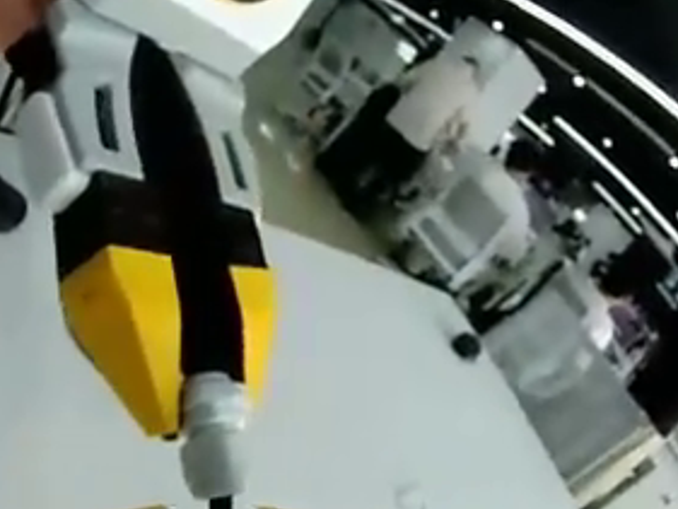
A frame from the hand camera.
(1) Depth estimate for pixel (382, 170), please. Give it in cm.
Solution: 372 cm.
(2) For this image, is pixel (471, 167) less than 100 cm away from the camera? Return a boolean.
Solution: False
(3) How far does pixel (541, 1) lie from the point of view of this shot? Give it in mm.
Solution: 3990 mm.
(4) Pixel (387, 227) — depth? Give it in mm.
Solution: 3710 mm.
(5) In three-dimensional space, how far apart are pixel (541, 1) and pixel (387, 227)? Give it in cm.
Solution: 261 cm.
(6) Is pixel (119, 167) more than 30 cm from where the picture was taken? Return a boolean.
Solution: False
